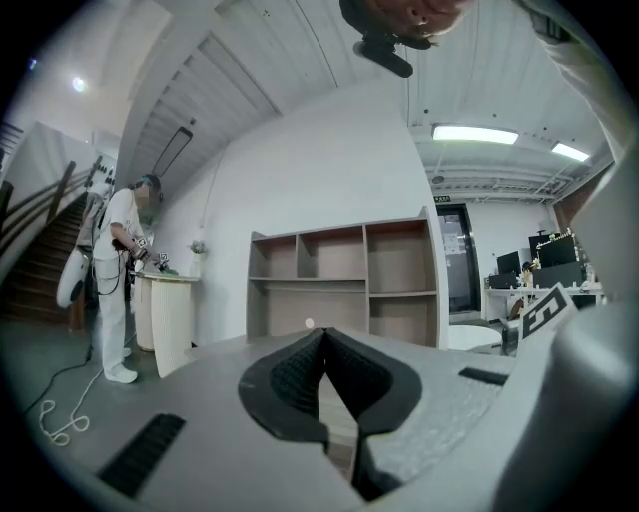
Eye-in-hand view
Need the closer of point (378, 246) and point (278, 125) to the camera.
point (378, 246)
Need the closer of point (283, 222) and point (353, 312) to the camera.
point (353, 312)
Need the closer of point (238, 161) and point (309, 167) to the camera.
point (309, 167)
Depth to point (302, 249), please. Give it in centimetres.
72.0
